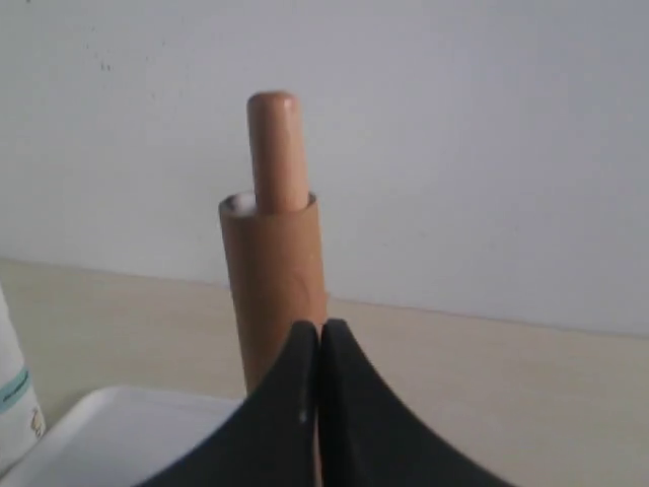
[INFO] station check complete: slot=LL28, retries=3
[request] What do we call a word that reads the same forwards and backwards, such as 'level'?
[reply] It is called a palindrome.
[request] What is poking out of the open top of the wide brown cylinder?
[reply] A thinner, round-tipped brown rod
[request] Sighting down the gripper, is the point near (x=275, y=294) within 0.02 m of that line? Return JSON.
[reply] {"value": false}
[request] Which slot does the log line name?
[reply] LL28
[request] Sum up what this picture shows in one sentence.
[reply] A dark gripper points towards a brown tube with a narrower rod in it, standing near a flat white object and a partly visible white container, with a plain pale wall behind.
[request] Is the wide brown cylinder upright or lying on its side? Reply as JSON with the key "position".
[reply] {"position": "upright"}
